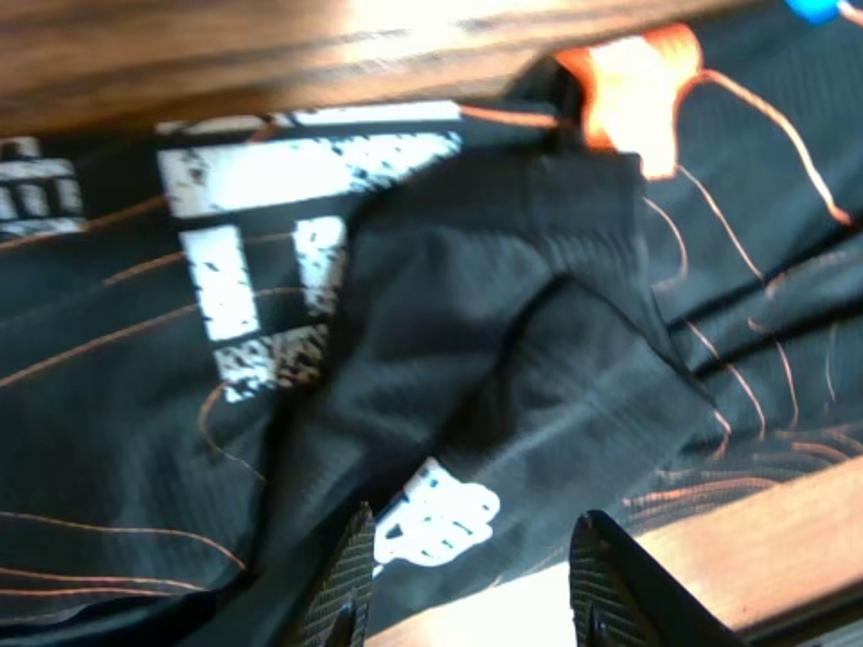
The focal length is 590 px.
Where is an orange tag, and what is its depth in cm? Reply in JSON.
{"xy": [637, 72], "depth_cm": 11.3}
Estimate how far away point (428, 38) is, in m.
0.105
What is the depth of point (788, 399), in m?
0.177
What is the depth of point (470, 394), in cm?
12.6
